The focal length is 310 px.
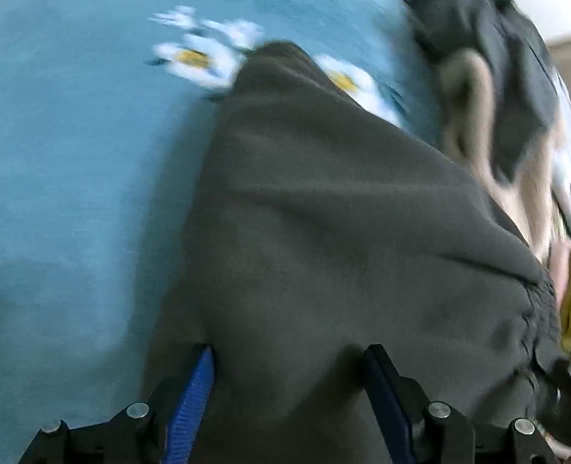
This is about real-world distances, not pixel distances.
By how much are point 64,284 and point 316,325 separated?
14.2 cm

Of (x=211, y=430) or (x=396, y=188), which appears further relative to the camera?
(x=396, y=188)

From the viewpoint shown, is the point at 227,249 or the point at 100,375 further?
the point at 100,375

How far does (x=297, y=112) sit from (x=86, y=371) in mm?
185

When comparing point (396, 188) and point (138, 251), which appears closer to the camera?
point (396, 188)

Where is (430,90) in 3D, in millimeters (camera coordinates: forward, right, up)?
(324, 176, 180)

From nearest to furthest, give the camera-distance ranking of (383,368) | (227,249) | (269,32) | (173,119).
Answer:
1. (383,368)
2. (227,249)
3. (173,119)
4. (269,32)

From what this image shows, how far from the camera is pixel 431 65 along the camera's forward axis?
0.311m

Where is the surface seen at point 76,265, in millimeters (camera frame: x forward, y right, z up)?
(148, -121, -16)

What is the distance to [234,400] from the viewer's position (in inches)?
4.18

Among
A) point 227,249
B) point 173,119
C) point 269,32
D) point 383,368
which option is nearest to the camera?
point 383,368

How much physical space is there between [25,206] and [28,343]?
3.18 inches

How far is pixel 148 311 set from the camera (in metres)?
0.165

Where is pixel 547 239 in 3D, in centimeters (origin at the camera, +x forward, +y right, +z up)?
(28.2, 32.4, 0.3)

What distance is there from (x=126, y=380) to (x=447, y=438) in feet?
0.560

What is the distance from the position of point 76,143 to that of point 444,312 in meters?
0.232

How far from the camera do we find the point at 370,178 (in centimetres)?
14.0

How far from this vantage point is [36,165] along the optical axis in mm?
142

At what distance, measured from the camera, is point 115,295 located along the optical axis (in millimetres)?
158

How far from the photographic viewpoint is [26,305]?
0.128 metres

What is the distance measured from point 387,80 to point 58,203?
0.314 meters

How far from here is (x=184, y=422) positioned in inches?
2.80

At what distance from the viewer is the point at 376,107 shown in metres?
0.273
